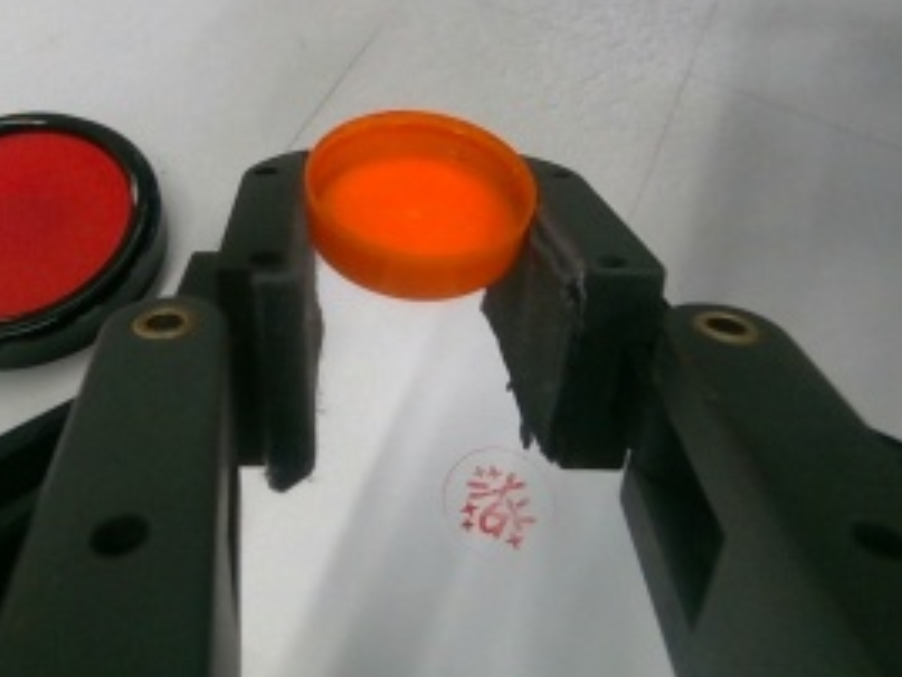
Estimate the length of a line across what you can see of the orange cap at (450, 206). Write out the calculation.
True span ≈ 2.6 cm
Edges: (310, 206), (538, 206)
Span in the image = 538 - 310 = 228 px
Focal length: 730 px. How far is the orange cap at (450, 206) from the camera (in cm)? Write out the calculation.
Depth = focal length · true span / span in the image = 730 · 2.6 / 228 = 8.3 cm
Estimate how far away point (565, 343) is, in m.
0.079
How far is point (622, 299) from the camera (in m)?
0.076
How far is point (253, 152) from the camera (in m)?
0.204
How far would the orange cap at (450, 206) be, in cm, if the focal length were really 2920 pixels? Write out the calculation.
Depth = focal length · true span / span in the image = 2920 · 2.6 / 228 = 33.3 cm
